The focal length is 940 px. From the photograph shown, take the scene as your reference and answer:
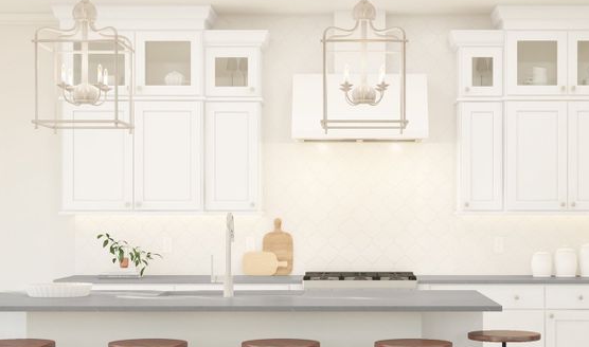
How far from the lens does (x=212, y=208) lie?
6.97 meters

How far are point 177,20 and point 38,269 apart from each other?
2.20 m

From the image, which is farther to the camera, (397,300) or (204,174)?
(204,174)

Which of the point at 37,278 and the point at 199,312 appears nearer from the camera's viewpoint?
the point at 199,312

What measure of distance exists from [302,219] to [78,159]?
5.65 feet

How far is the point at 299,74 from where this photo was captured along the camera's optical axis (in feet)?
23.5

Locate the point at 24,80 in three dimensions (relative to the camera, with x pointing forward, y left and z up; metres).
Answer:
(7.43, 2.07, 0.71)

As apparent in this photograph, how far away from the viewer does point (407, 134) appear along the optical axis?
6.83 meters

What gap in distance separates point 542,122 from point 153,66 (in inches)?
114

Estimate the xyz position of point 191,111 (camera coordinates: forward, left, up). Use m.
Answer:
(6.95, 0.75, 0.45)

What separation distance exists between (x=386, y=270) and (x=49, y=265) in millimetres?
2601

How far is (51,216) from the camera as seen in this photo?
7.38 meters

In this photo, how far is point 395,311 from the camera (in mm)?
4670

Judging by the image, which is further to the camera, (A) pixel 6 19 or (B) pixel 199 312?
(A) pixel 6 19

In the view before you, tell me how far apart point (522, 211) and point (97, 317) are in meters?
3.33

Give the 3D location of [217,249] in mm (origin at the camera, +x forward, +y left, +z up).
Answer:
(7307, 591, -586)

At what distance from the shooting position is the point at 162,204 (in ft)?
22.8

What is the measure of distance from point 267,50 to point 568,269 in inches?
111

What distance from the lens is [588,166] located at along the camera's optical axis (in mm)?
6814

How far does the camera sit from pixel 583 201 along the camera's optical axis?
22.3 feet

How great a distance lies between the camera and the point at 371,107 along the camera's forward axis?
6.74 m
